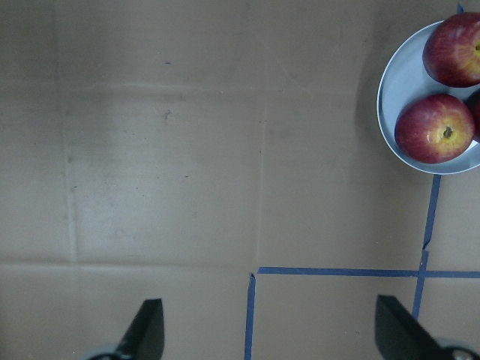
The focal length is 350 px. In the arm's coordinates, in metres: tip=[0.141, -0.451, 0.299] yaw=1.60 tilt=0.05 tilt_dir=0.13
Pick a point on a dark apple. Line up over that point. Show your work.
Dark apple: at (436, 125)
Going straight down, the gripper lands at: (250, 191)
Error right in the picture ≈ 0.200 m
Error up in the picture ≈ 0.082 m
Picture right, in the arm's axes = (cos(yaw), sin(yaw)) = (cos(1.60), sin(1.60)) = (-0.029, 1.000)
Picture up, in the arm's axes = (-sin(yaw), cos(yaw)) = (-1.000, -0.029)
Move = error right × picture right + error up × picture up = 0.200 × (-0.029, 1.000) + 0.082 × (-1.000, -0.029) = (-0.088, 0.198) m
New position = tip + move = (0.141, -0.451) + (-0.088, 0.198) = (0.053, -0.253) m
Distance to move = √((-0.088)² + 0.198²) = 0.217 m
Already lined up (within 0.02 m)? 0.217 ≥ 0.02, so no
